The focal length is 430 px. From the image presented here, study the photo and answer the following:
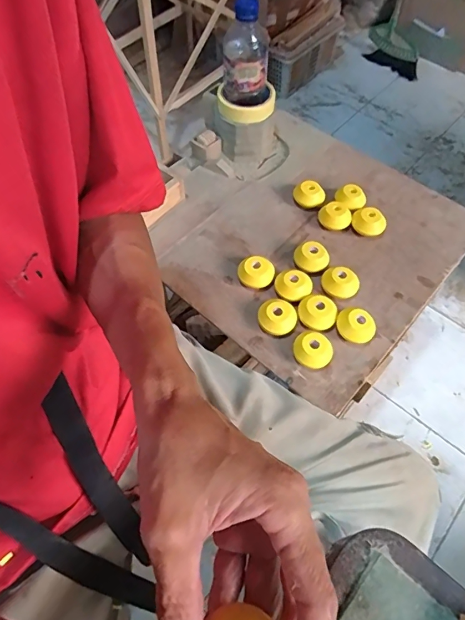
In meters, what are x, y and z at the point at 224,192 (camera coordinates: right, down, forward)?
(-0.013, -0.193, 0.701)

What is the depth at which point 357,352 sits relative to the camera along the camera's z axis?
21.62 inches

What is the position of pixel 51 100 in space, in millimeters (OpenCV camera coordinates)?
(-94, -109, 222)

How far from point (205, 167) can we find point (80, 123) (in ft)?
1.586

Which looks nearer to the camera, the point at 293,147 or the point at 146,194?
the point at 146,194

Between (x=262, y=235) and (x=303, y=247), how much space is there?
0.079 meters

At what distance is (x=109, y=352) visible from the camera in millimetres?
410

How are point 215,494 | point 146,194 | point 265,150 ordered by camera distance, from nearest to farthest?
point 215,494 → point 146,194 → point 265,150

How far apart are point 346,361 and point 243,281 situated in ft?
0.566

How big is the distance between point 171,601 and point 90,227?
0.247 meters

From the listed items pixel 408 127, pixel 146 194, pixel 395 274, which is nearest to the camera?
pixel 146 194

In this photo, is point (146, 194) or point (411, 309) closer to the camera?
point (146, 194)

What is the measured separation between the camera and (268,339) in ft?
1.833

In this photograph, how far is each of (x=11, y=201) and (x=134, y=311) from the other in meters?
0.089

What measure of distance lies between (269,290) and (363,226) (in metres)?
0.176

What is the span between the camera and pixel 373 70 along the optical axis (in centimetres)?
191.4

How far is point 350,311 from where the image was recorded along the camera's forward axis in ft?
1.773

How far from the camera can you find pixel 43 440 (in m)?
0.349

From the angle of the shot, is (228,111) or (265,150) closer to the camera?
(228,111)

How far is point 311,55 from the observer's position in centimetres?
170.7

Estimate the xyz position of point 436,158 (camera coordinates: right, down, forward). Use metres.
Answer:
(0.720, -0.534, 1.510)

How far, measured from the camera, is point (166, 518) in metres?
0.177

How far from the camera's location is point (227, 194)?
698 mm
